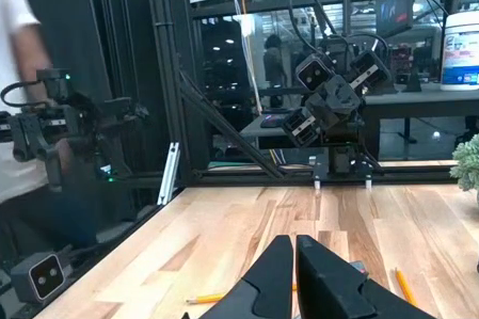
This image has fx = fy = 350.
**Question:** How far should you strafe to line up with the pencil at 401,280?
**Answer:** 15.0 centimetres to the right

**Question:** What's the range from the camera to the pencil at 401,280?
**Answer:** 40.7 centimetres

